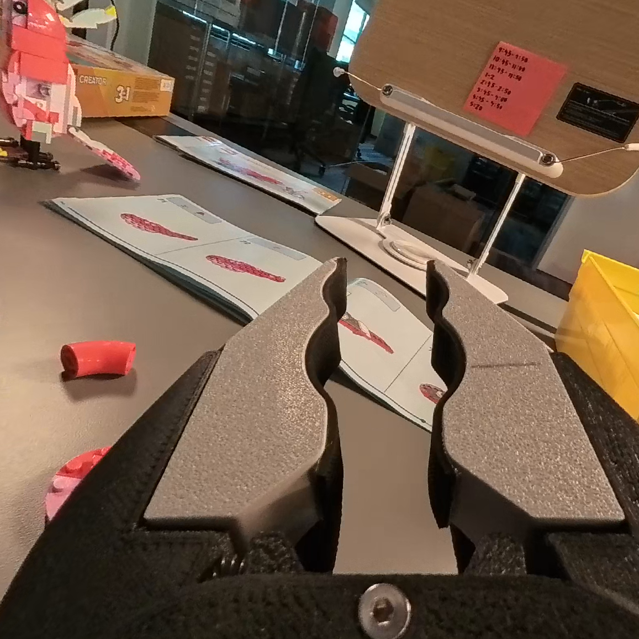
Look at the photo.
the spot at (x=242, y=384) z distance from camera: 9.1 cm.
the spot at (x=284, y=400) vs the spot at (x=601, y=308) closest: The spot at (x=284, y=400).
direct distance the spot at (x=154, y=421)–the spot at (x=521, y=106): 47.9 cm.
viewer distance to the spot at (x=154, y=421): 8.6 cm.
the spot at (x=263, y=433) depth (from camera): 8.0 cm.
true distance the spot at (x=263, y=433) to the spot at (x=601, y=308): 33.4 cm.
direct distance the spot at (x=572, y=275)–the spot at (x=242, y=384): 430.4 cm.
